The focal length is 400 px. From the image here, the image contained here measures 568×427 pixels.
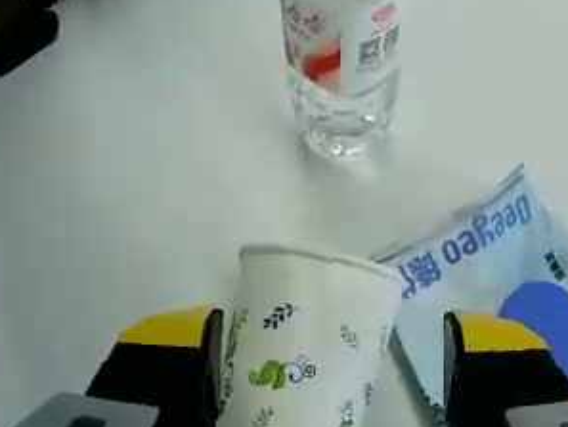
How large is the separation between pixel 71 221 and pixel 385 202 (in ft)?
0.643

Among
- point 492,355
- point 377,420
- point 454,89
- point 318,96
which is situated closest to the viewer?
point 492,355

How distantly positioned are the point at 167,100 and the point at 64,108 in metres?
0.099

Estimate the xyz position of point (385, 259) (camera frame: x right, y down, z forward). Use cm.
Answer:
(5.1, 2.4, 20.1)

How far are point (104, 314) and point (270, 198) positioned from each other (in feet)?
0.386

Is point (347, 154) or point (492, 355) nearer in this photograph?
point (492, 355)

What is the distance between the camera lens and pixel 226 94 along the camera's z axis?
0.277 metres

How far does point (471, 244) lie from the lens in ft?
0.599

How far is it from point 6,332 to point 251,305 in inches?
7.06

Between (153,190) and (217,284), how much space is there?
0.076m

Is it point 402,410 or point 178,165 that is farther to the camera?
point 178,165

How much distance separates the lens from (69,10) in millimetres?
380

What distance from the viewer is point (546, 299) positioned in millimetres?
169

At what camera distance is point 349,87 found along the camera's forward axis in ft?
0.582

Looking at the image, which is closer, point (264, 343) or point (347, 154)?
point (264, 343)

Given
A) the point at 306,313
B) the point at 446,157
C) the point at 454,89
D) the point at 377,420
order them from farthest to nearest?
the point at 454,89
the point at 446,157
the point at 377,420
the point at 306,313

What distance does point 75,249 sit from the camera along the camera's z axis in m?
0.228

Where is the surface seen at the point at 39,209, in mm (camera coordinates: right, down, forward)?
(-171, 5, 245)

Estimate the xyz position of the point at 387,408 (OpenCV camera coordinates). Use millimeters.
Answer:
(45, 93, 169)

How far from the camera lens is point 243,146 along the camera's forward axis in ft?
0.829

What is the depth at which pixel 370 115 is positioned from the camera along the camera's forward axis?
0.202 meters

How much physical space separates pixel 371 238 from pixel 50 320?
7.57 inches

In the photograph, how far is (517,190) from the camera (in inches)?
7.29
